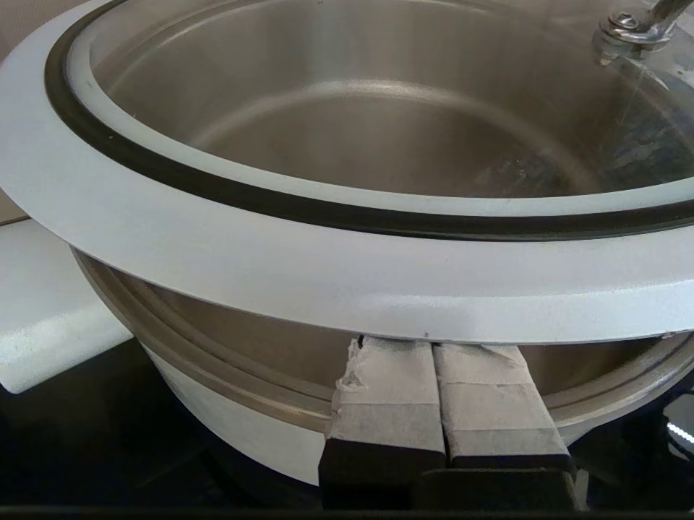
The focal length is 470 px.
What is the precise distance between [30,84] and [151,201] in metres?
0.08

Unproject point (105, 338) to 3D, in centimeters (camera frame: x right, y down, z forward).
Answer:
(-9.3, 3.1, 18.9)

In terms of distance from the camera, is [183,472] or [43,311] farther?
[183,472]

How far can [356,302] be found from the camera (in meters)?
0.09

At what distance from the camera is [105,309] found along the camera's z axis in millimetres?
187

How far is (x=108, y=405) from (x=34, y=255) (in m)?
0.09

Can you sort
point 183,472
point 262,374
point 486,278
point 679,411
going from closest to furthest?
point 486,278, point 262,374, point 183,472, point 679,411

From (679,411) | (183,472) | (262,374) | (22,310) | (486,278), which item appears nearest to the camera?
(486,278)

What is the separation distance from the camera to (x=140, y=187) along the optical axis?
11.1 cm

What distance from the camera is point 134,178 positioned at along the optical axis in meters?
0.11

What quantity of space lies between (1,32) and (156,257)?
368mm

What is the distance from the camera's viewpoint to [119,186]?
112 millimetres

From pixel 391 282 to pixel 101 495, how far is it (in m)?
0.20

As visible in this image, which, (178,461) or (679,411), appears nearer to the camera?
(178,461)

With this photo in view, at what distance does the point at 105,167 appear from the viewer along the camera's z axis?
0.380 feet

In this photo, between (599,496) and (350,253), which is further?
(599,496)

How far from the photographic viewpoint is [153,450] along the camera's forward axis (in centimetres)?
23.3

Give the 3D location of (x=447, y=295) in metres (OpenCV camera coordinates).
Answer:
(0.020, 0.007, 0.092)

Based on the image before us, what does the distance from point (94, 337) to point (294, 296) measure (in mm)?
128

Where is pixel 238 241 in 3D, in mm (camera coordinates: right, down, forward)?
(-23, -4, 101)

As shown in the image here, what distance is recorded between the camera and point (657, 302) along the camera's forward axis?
0.09 metres

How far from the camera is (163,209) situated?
4.22 inches

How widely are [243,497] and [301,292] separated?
0.554 ft
